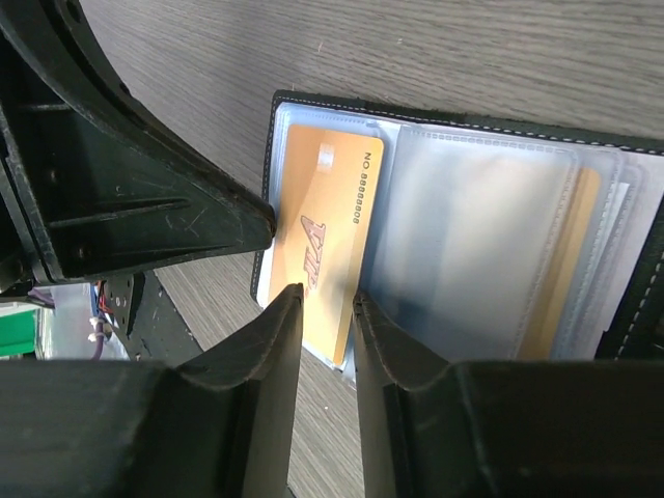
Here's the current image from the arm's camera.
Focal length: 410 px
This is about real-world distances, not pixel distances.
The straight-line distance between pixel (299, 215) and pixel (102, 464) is 141 millimeters.
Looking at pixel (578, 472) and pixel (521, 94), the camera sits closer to pixel (578, 472).
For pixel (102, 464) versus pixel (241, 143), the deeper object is pixel (241, 143).
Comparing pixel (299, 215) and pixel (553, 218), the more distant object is pixel (299, 215).
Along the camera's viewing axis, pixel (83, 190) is 150 millimeters out.
